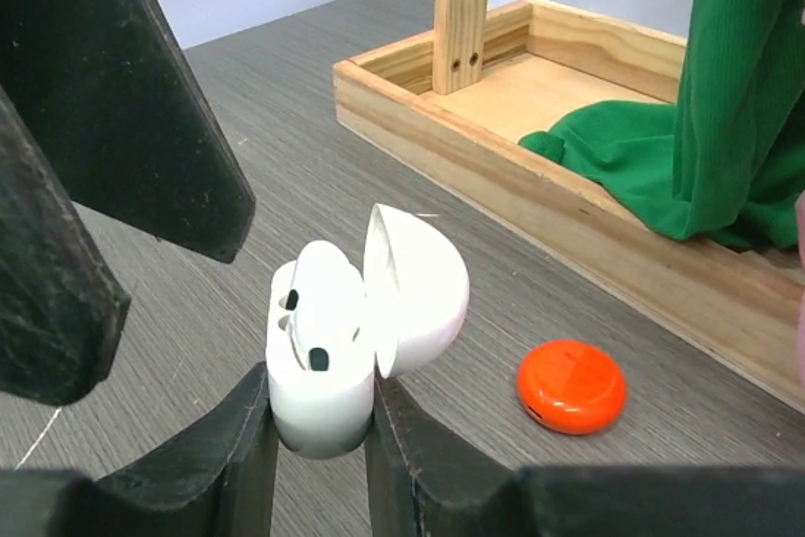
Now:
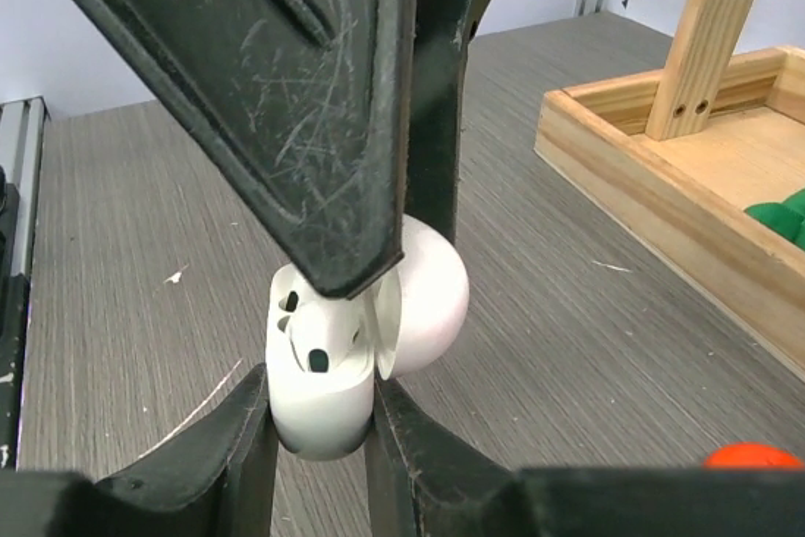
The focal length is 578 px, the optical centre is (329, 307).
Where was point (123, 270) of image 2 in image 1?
out of view
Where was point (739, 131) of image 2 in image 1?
[509, 76]
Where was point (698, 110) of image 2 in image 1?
[472, 62]
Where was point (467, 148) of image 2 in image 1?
[274, 130]
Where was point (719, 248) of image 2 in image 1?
[502, 179]
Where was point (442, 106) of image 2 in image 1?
moved
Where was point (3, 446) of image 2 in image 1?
out of view
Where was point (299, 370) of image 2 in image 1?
moved
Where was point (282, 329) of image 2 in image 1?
moved
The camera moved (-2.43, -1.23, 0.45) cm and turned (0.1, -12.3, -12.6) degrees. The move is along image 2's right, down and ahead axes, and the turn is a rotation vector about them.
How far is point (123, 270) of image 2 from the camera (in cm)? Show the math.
Match in image 1: out of view, so can't triangulate
Depth ≈ 40.8 cm
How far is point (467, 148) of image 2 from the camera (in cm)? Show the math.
Match in image 1: (274, 130)
Lens distortion: small
Without the rotation = (274, 130) rotated by (-0.1, 12.3, 12.6) degrees = (438, 135)
Parallax in x = 438 - 467 = -29 px
Pixels from centre = 438 - 329 = 109 px
Depth = (focal length · move right - pixels from centre · move ahead) / parallax = (578 · (-2.43) - 109 · 0.45) / (-29) = (-1404.54 - 49.05) / (-29) = -1453.59 / (-29) = 50.1 cm
